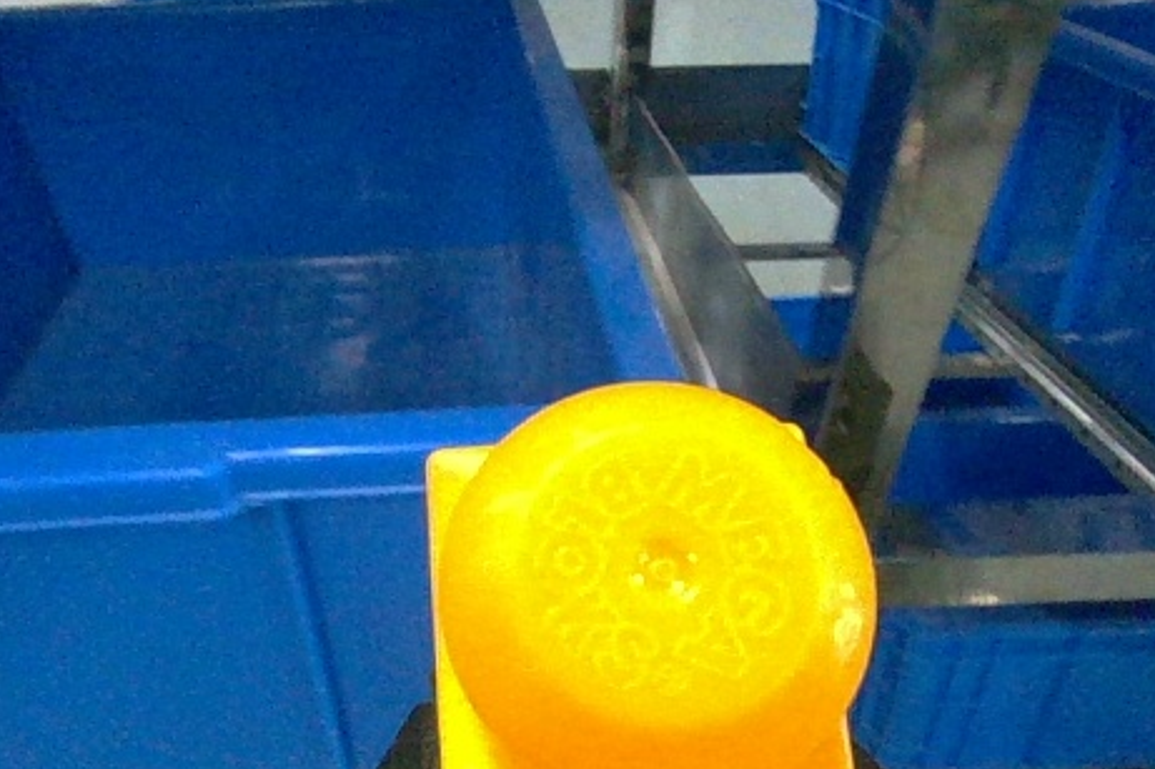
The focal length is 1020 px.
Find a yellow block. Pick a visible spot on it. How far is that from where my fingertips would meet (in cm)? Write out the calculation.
Where the fingertips would meet: at (608, 748), depth ≈ 10.0 cm
Yellow block: at (662, 747), depth ≈ 6.3 cm
Forward = object depth − fingertip depth = 6.3 − 10.0 = -3.7 cm
Right of the fingertips ≈ 0.0 cm
Down from the fingertips ≈ -0.8 cm
Distance = √(forward² + right² + down²) = √((-3.7)² + 0.0² + (-0.8)²) = 3.8 cm
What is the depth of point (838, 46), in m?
0.963
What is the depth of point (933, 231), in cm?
34.0
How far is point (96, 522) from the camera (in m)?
0.262
